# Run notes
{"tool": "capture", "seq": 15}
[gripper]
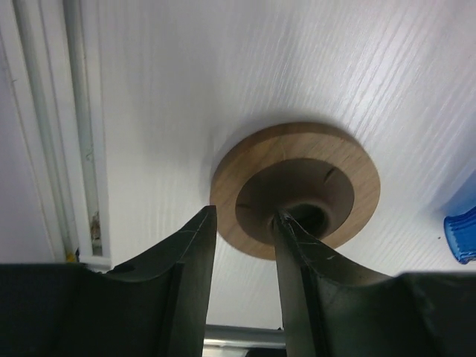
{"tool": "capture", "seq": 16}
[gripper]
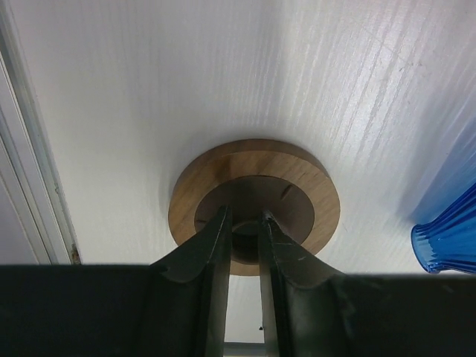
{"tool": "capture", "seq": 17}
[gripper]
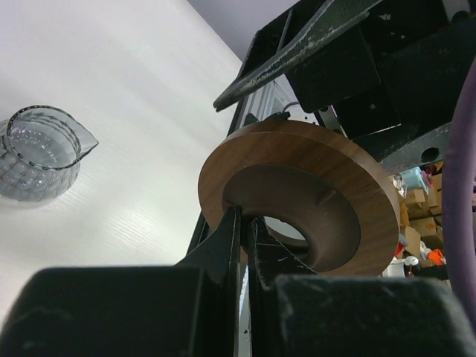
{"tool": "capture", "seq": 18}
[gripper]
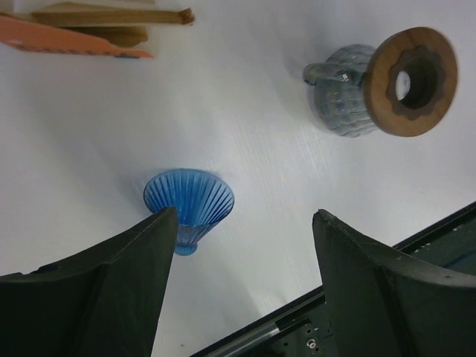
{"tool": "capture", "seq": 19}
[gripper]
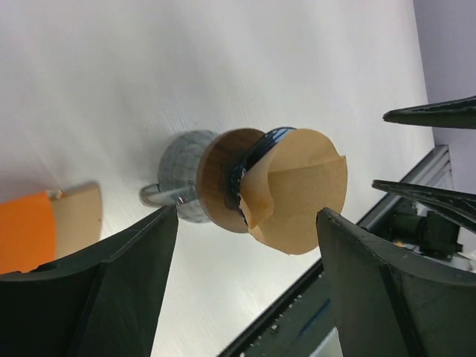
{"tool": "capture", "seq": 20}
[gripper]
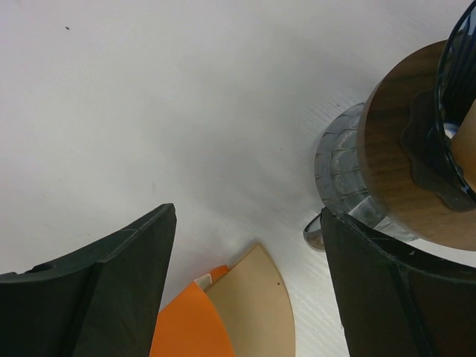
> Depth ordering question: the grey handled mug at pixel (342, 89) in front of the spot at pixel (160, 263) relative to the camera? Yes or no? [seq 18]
no
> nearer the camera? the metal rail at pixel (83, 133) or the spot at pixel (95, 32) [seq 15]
the spot at pixel (95, 32)
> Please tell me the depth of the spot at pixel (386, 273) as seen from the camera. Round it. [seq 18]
7 centimetres
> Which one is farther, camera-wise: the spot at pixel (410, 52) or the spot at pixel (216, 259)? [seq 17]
the spot at pixel (410, 52)
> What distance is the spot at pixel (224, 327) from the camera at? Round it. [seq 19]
41 centimetres
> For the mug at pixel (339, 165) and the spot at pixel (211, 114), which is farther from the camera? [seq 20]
the spot at pixel (211, 114)
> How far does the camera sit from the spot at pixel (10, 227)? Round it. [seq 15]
22 centimetres
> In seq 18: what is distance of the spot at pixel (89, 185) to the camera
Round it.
32 centimetres
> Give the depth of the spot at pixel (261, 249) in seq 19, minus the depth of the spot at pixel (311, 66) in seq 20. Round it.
18 centimetres
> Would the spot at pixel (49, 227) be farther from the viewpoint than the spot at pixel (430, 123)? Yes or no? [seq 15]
yes
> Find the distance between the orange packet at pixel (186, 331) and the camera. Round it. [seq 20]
18 centimetres
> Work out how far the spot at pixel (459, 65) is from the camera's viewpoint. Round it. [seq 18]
40 centimetres
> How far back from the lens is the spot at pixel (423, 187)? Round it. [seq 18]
44 centimetres
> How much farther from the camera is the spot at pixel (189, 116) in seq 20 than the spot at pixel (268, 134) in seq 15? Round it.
11 centimetres
